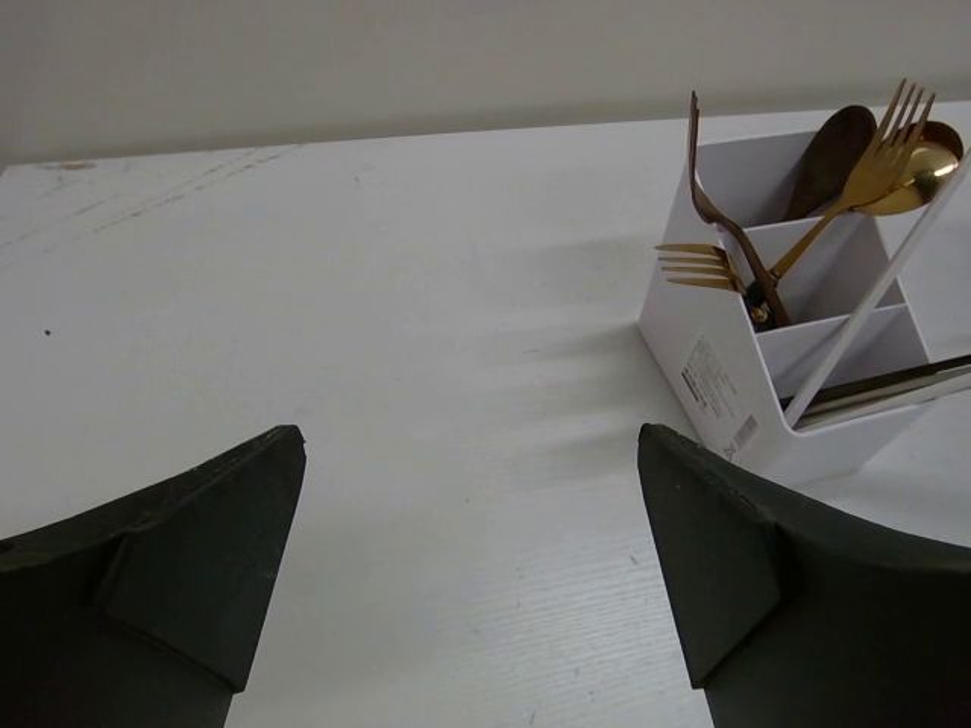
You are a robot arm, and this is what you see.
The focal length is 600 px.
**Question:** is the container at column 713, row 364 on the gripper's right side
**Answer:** yes

